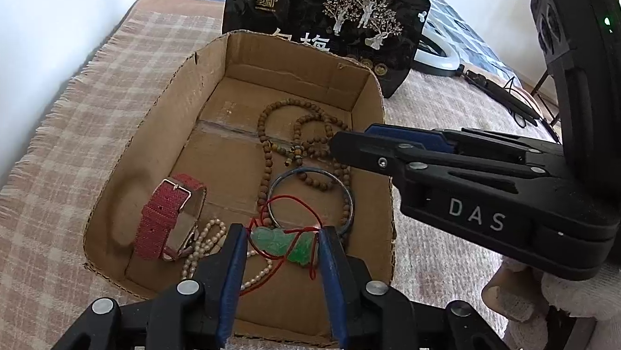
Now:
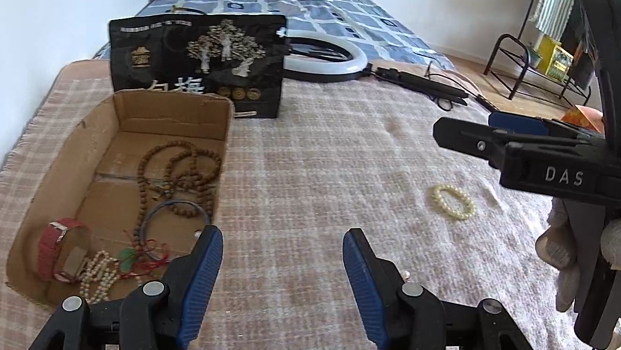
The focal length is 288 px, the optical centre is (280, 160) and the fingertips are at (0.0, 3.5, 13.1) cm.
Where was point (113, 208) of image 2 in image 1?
[225, 167]
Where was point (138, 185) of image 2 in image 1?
[261, 144]
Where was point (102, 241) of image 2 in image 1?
[212, 206]
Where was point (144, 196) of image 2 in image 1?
[270, 158]
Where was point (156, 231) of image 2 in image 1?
[283, 201]
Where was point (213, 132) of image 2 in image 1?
[339, 100]
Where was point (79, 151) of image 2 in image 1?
[186, 89]
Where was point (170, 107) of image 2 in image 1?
[297, 61]
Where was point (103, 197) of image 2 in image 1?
[211, 150]
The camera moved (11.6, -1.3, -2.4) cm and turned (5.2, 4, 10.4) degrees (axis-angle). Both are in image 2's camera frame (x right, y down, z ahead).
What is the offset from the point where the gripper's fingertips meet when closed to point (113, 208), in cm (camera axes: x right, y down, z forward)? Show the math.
In image 1: (225, 167)
Lens distortion: too large to triangulate
Depth ≈ 26.3 cm
Right of the camera ≈ -17.7 cm
Down from the camera ≈ 5.1 cm
From the fingertips = (right, down, depth) − fingertips = (-17.7, 5.1, 26.3) − (0.0, 3.5, 13.1) = (-17.7, 1.6, 13.2) cm
Would closing now pinch that exact spot? no
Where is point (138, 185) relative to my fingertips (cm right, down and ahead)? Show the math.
In image 1: (261, 144)
Lens distortion: too large to triangulate
Depth ≈ 28.1 cm
Right of the camera ≈ -15.3 cm
Down from the camera ≈ 2.7 cm
From the fingertips = (right, down, depth) − fingertips = (-15.3, 2.7, 28.1) − (0.0, 3.5, 13.1) = (-15.3, -0.8, 15.0) cm
Would closing now pinch that exact spot? no
